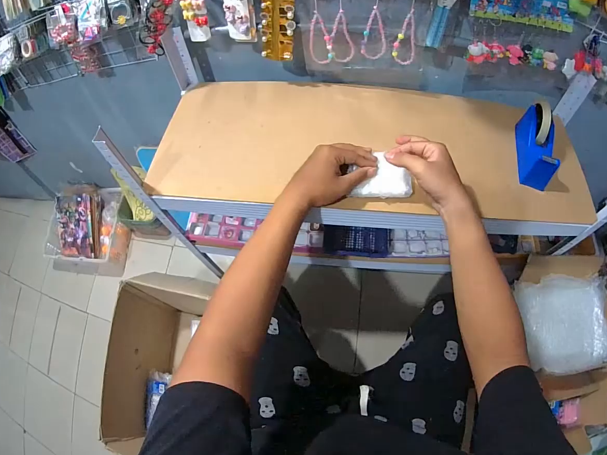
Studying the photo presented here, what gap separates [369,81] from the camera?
0.618 metres

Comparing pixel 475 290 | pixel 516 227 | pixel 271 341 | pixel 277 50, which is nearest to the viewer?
pixel 475 290

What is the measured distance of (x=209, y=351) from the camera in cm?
32.6

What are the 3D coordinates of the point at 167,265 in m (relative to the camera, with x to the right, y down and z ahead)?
(-0.574, 0.167, 1.259)

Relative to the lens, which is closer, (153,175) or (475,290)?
(475,290)

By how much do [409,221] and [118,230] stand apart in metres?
1.168

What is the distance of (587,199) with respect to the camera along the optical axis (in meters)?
0.442

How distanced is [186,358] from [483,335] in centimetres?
36.1

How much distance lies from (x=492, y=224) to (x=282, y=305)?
45.4 centimetres

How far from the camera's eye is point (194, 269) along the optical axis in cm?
125.6

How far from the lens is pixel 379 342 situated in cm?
108.6

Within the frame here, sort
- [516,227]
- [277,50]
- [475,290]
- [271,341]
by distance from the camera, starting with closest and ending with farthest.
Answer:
1. [475,290]
2. [516,227]
3. [277,50]
4. [271,341]

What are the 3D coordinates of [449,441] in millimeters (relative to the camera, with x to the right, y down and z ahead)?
(224, 353, 390)

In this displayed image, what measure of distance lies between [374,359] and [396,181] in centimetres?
77.6

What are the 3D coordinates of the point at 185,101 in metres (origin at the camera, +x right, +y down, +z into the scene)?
(-0.256, -0.263, 0.610)

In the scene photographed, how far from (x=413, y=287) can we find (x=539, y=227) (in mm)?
638

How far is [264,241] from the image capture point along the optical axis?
0.406 metres

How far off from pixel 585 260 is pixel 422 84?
906mm

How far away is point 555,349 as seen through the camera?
21.13 inches

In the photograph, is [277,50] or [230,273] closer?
[230,273]

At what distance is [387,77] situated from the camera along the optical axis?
597 millimetres

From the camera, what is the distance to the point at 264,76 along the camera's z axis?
0.664 meters
